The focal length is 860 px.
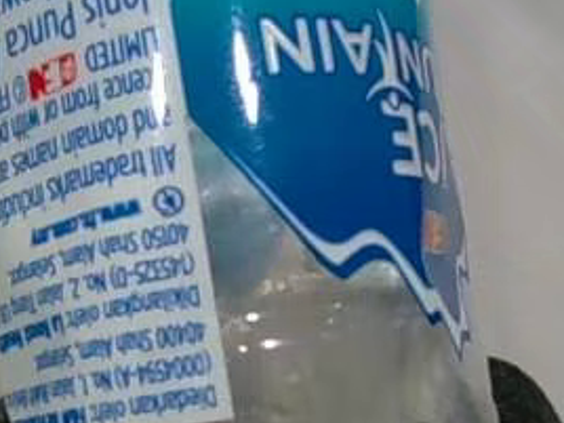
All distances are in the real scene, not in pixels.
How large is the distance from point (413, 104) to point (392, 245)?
0.54 inches

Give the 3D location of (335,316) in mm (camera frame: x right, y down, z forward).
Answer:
(4, 9, 69)

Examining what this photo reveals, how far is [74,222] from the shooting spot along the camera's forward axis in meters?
0.068

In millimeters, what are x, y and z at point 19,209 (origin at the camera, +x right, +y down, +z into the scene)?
(-22, 0, 70)

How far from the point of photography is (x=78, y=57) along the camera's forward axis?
0.227ft

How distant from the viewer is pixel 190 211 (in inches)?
2.70

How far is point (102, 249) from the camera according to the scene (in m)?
0.068

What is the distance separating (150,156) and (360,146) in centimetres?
1.7

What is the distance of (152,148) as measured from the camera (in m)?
0.069

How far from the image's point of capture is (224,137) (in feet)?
0.226

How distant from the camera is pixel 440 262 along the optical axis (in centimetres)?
7.6

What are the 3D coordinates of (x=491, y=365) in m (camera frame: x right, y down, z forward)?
(0.020, 0.015, 0.083)

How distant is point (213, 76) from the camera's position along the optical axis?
6.9 centimetres

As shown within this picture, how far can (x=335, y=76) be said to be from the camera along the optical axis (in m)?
0.072

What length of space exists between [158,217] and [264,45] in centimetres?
1.6
